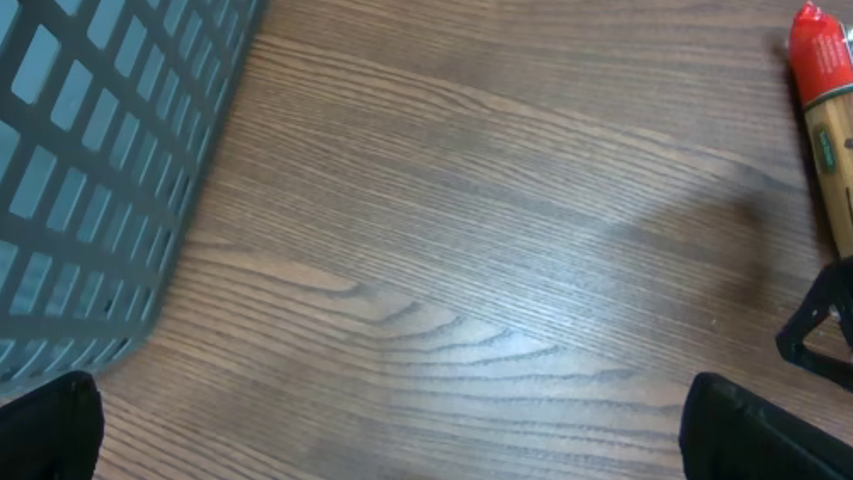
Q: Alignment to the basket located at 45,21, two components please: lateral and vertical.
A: Move 11.2 cm to the left and 4.8 cm up to align with the basket located at 45,21.
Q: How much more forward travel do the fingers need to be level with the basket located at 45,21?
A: 12.1 cm in the pointing direction.
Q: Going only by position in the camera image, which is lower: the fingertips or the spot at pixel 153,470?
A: In the camera image, the spot at pixel 153,470 appears lower than the fingertips.
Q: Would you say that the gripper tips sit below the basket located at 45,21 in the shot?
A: Yes.
